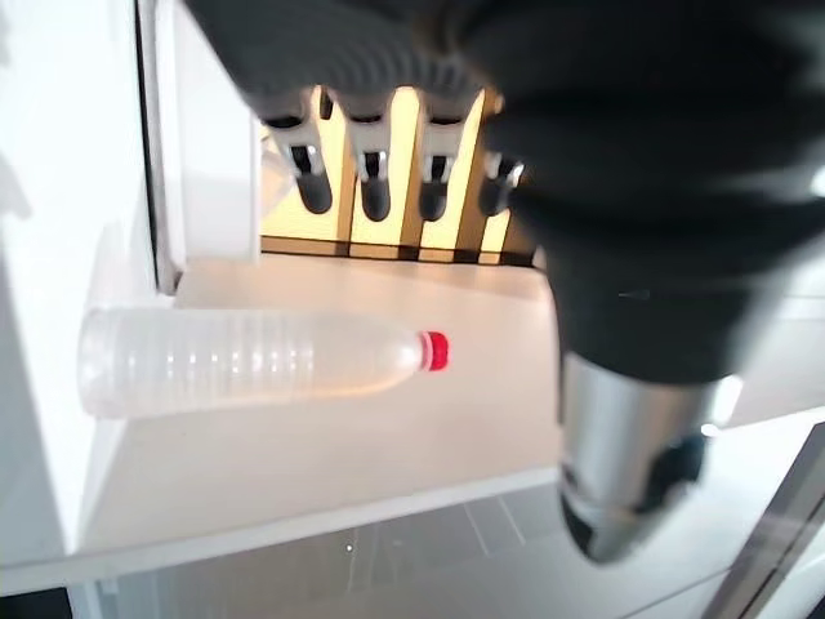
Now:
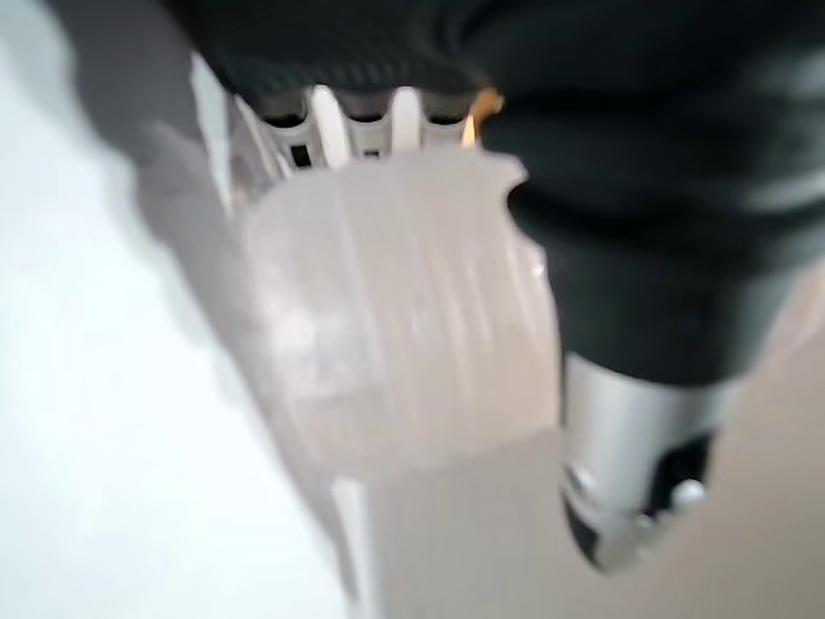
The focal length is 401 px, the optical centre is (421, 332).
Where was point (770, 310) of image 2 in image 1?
on the gripper
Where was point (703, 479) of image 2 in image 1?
on the gripper
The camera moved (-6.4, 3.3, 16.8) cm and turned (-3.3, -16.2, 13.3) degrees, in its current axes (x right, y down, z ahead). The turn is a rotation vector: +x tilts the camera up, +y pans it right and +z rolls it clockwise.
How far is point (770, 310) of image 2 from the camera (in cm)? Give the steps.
Match in image 1: it moves with the camera, so can't triangulate
Depth by eye ≈ 5.6 cm
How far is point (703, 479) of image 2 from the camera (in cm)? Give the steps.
Match in image 1: it moves with the camera, so can't triangulate
Depth by eye ≈ 7.4 cm
